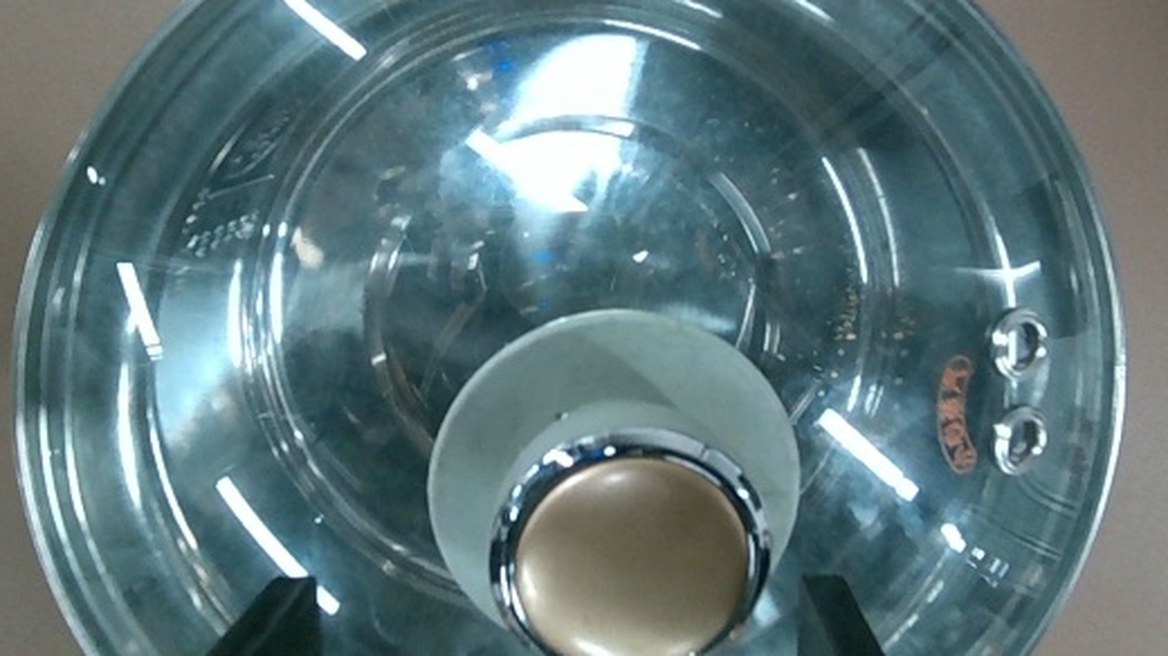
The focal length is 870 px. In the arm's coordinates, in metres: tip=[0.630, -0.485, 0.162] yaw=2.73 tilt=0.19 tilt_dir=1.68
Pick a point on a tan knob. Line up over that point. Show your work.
Tan knob: pixel (632, 558)
Going straight down, the gripper lands at: (544, 325)
Gap right in the picture ≈ 0.011 m
Gap up in the picture ≈ 0.027 m (measured parallel to the ground, though from here the point appears below the landing spot)
Picture right, in the arm's axes = (cos(yaw), sin(yaw)) = (cos(2.73), sin(2.73)) = (-0.916, 0.400)
Picture up, in the arm's axes = (-sin(yaw), cos(yaw)) = (-0.400, -0.916)
Move = gap right * picture right + gap up * picture up = 0.011 * (-0.916, 0.400) + 0.027 * (-0.400, -0.916) = (-0.021, -0.020) m
New position = tip + move = (0.630, -0.485) + (-0.021, -0.020) = (0.609, -0.505) m
Length of the move = sqrt((-0.021)^2 + (-0.020)^2) = 0.029 m
Lined up to begin with (within 0.02 m)? 0.029 >= 0.02, so no
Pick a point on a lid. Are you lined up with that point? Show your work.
Lid: pixel (502, 97)
Going straight down, the gripper lands at: (544, 325)
Gap right in the picture ≈ -0.009 m
Gap up in the picture ≈ 0.089 m
Picture right, in the arm's axes = (cos(yaw), sin(yaw)) = (cos(2.73), sin(2.73)) = (-0.916, 0.400)
Picture up, in the arm's axes = (-sin(yaw), cos(yaw)) = (-0.400, -0.916)
Move = gap right * picture right + gap up * picture up = -0.009 * (-0.916, 0.400) + 0.089 * (-0.400, -0.916) = (-0.027, -0.085) m
New position = tip + move = (0.630, -0.485) + (-0.027, -0.085) = (0.603, -0.570) m
Length of the move = sqrt((-0.027)^2 + (-0.085)^2) = 0.089 m
Lined up (within 0.02 m)? 0.089 >= 0.02, so no
